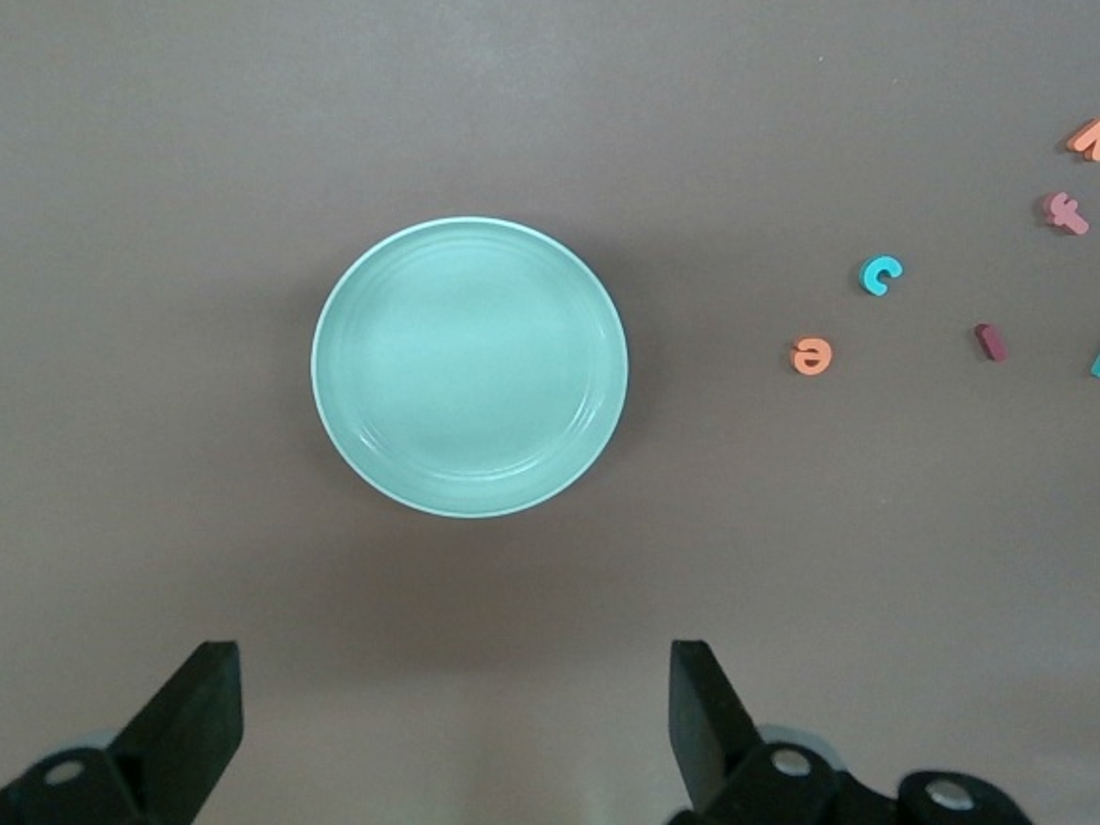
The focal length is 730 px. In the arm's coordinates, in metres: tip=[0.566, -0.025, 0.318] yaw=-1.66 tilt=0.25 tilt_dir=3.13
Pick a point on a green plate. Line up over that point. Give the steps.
Green plate: at (469, 345)
Spot straight below the gripper: (474, 310)
Offset right in the image ~ -0.004 m
Offset up in the image ~ -0.022 m
Image right, in the arm's axes = (cos(yaw), sin(yaw)) = (cos(-1.66), sin(-1.66)) = (-0.089, -0.996)
Image up, in the arm's axes = (-sin(yaw), cos(yaw)) = (0.996, -0.089)
Move = offset right * image right + offset up * image up = -0.004 * (-0.089, -0.996) + (-0.022) * (0.996, -0.089) = (-0.022, 0.006) m
Goal = tip + move = (0.566, -0.025) + (-0.022, 0.006) = (0.544, -0.019) m
Distance to move = sqrt((-0.022)**2 + 0.006**2) = 0.023 m
Lined up already (within 0.02 m)? 0.023 >= 0.02, so no
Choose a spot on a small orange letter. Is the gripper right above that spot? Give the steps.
Small orange letter: at (812, 353)
Spot straight below the gripper: (474, 310)
Offset right in the image ~ 0.222 m
Offset up in the image ~ -0.035 m
Image right, in the arm's axes = (cos(yaw), sin(yaw)) = (cos(-1.66), sin(-1.66)) = (-0.089, -0.996)
Image up, in the arm's axes = (-sin(yaw), cos(yaw)) = (0.996, -0.089)
Move = offset right * image right + offset up * image up = 0.222 * (-0.089, -0.996) + (-0.035) * (0.996, -0.089) = (-0.055, -0.218) m
Goal = tip + move = (0.566, -0.025) + (-0.055, -0.218) = (0.511, -0.243) m
Distance to move = sqrt((-0.055)**2 + (-0.218)**2) = 0.225 m
Lined up (within 0.02 m)? 0.225 >= 0.02, so no
